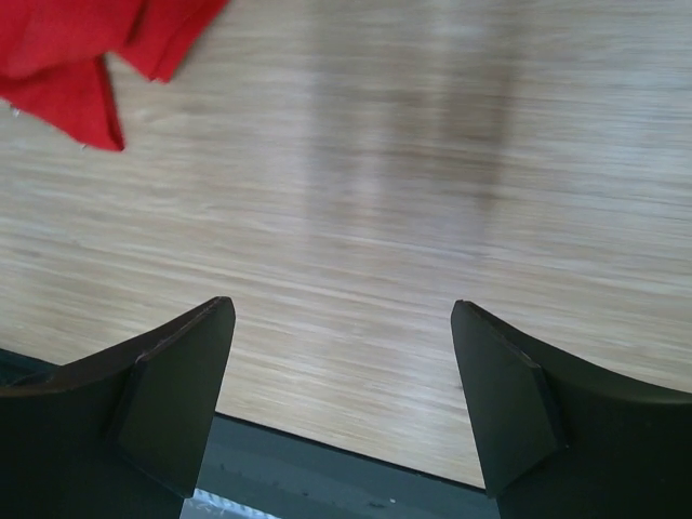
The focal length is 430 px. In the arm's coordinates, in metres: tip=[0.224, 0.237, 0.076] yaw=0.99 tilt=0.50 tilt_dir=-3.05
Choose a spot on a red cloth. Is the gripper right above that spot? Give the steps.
Red cloth: pixel (54, 40)
Where the gripper would land: (385, 236)
Offset right in the image ≈ -0.162 m
Offset up in the image ≈ 0.083 m
Image right, in the arm's axes = (cos(yaw), sin(yaw)) = (cos(0.99), sin(0.99)) = (0.549, 0.836)
Image up, in the arm's axes = (-sin(yaw), cos(yaw)) = (-0.836, 0.549)
Move = offset right × image right + offset up × image up = -0.162 × (0.549, 0.836) + 0.083 × (-0.836, 0.549) = (-0.158, -0.090) m
New position = tip + move = (0.224, 0.237) + (-0.158, -0.090) = (0.066, 0.147) m
Distance to move = √((-0.158)² + (-0.090)²) = 0.182 m
Lined up (within 0.02 m)? 0.182 ≥ 0.02, so no
